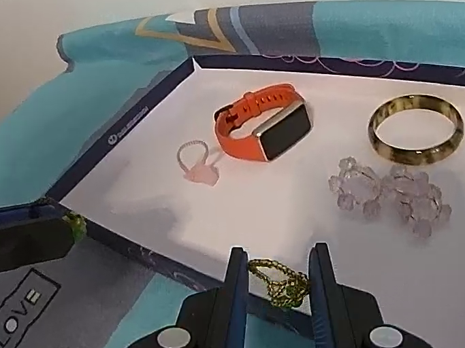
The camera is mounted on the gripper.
The width of the orange watch is 6.3 cm.
